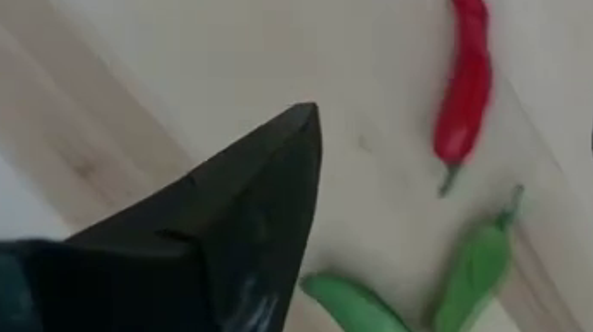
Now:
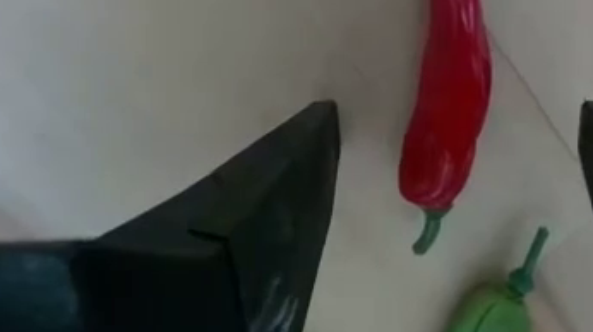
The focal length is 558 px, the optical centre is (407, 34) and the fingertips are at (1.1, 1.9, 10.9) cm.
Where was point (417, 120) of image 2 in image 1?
[446, 106]
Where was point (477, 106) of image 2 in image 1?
[483, 99]
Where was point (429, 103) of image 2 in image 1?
[453, 95]
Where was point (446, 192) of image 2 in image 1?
[463, 153]
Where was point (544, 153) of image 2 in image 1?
[522, 134]
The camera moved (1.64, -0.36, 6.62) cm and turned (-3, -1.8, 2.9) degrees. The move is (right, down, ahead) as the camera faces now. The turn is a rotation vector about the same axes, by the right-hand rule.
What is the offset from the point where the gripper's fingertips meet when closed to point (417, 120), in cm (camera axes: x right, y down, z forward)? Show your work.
In image 1: (446, 106)
Lens distortion: small
Without the rotation = (446, 106) rotated by (3, 1.8, -2.9) degrees = (466, 74)
Parallax in x = 466 - 417 = 49 px
Pixels from centre = 466 - 407 = 59 px
Depth = (focal length × move right - pixels from centre × move ahead) / parallax = (558 × 1.64 - 59 × 6.62) / 49 = (915.12 - 390.58) / 49 = 524.54 / 49 = 10.7 cm
Right of the camera = (x - centre x) × depth / focal length = (417 - 407) × 10.7 / 558 = 0.2 cm
Down from the camera = (y - centre y) × depth / focal length = (120 - 34) × 10.7 / 558 = 1.6 cm
From the fingertips = (right, down, depth) - fingertips = (0.2, 1.6, 10.7) - (1.1, 1.9, 10.9) = (-0.9, -0.3, -0.2) cm
Is that point where the fingertips would close? yes
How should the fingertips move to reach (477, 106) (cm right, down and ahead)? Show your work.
In image 1: (483, 99)
Lens distortion: small
Without the rotation = (483, 99) rotated by (3, 1.8, -2.9) degrees = (503, 65)
Parallax in y = 65 - 106 = -41 px
Pixels from centre = 65 - 34 = 31 px
Depth = (focal length × move down - pixels from centre × move ahead) / parallax = (558 × (-0.36) - 31 × 6.62) / (-41) = (-200.88 - 205.22) / (-41) = -406.1 / (-41) = 9.9 cm
Right of the camera = (x - centre x) × depth / focal length = (477 - 407) × 9.9 / 558 = 1.2 cm
Down from the camera = (y - centre y) × depth / focal length = (106 - 34) × 9.9 / 558 = 1.3 cm
From the fingertips = (right, down, depth) - fingertips = (1.2, 1.3, 9.9) - (1.1, 1.9, 10.9) = (0.1, -0.6, -1.0) cm
Is that point where the fingertips would close? yes
